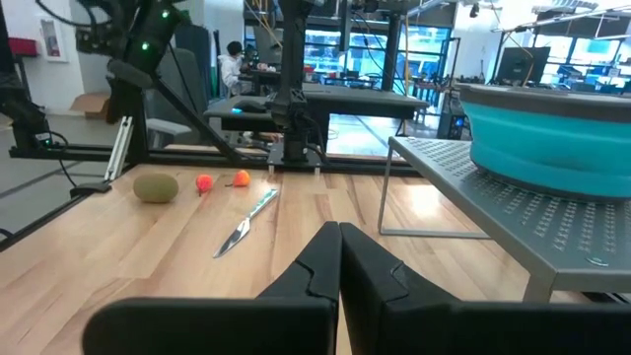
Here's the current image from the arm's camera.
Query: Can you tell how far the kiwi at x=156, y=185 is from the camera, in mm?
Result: 537 millimetres
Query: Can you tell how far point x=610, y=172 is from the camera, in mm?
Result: 238 millimetres
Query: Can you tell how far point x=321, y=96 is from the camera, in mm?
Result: 1089 millimetres
